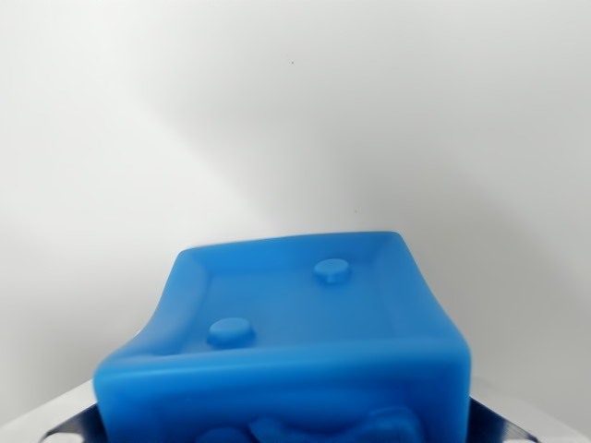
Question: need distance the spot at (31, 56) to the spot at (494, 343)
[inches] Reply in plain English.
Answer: I'd say 5.2 inches.

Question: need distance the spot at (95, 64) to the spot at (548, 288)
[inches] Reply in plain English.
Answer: I'd say 4.8 inches.

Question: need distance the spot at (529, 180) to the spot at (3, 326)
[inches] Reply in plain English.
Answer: I'd say 5.4 inches.

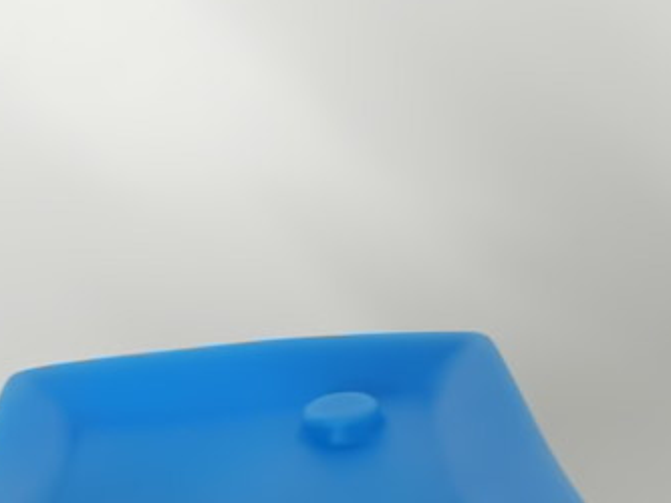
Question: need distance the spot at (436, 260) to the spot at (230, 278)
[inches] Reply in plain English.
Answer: I'd say 2.1 inches.

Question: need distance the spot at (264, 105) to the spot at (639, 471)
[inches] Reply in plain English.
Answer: I'd say 5.5 inches.

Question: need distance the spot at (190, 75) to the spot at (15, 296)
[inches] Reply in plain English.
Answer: I'd say 2.8 inches.

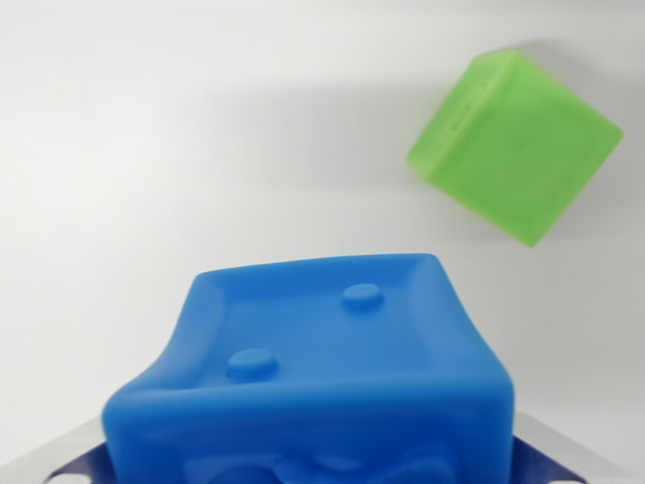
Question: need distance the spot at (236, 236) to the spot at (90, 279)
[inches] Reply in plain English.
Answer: I'd say 3.1 inches.

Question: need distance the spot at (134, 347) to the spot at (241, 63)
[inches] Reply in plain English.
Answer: I'd say 6.2 inches.

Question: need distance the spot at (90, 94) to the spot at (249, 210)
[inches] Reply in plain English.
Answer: I'd say 3.5 inches.

